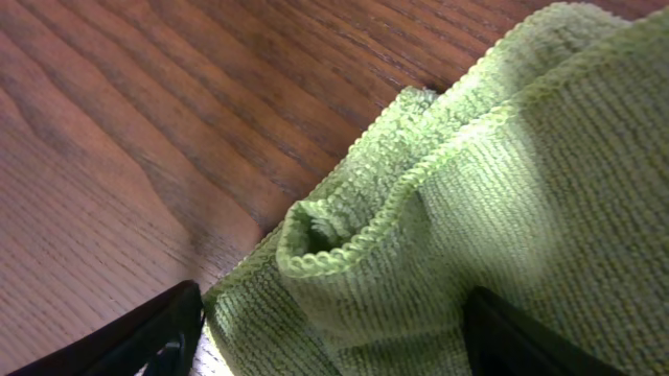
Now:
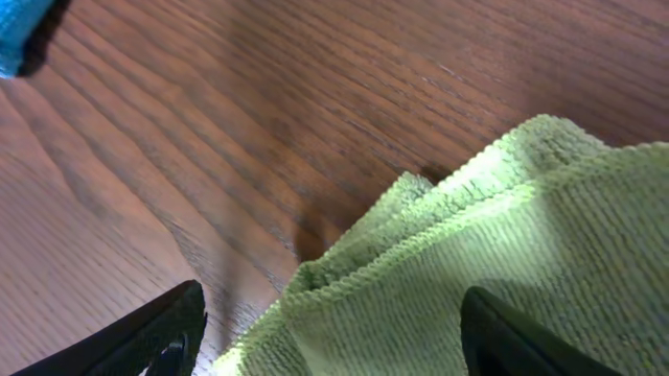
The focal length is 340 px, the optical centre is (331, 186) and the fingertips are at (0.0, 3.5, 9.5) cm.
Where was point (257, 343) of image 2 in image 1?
[238, 280]
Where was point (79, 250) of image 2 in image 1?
[41, 190]
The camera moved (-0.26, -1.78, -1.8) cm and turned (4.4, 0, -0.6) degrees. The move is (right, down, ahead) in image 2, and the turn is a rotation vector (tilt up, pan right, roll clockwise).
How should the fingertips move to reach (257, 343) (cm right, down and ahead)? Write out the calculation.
Same point in image 1: (238, 280)
Lens distortion: small
With the camera's turn undone = (238, 280) rotated by (-4.4, 0, 0.6) degrees = (235, 308)
Disparity in y = 308 − 343 = -35 px
Pixels from centre = 308 − 186 = 122 px
Depth = (focal length × move down − pixels from centre × move ahead) / disparity = (340 × (-1.78) − 122 × (-1.8)) / (-35) = (-605.2 − (-219.6)) / (-35) = -385.6 / (-35) = 11.0 cm
Right of the camera = (x − centre x) × depth / focal length = (257 − 331) × 11.0 / 340 = -2.4 cm
Down from the camera = (y − centre y) × depth / focal length = (343 − 186) × 11.0 / 340 = 5.1 cm
Offset = (right, down, depth) − fingertips = (-2.4, 5.1, 11.0) − (0.0, 3.5, 9.5) = (-2.4, 1.6, 1.5) cm
Between the fingers? no
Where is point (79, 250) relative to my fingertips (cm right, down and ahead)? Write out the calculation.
Same point in image 1: (41, 190)
Lens distortion: small
With the camera's turn undone = (41, 190) rotated by (-4.4, 0, 0.6) degrees = (40, 213)
Disparity in x = 40 − 79 = -39 px
Pixels from centre = 40 − 331 = -291 px
Depth = (focal length × move right − pixels from centre × move ahead) / disparity = (340 × (-0.26) − (-291) × (-1.8)) / (-39) = (-88.4 − 523.8) / (-39) = -612.2 / (-39) = 15.7 cm
Right of the camera ≈ -11.8 cm
Down from the camera ≈ 3.0 cm
Offset = (right, down, depth) − fingertips = (-11.8, 3.0, 15.7) − (0.0, 3.5, 9.5) = (-11.8, -0.5, 6.2) cm
Between the fingers? no
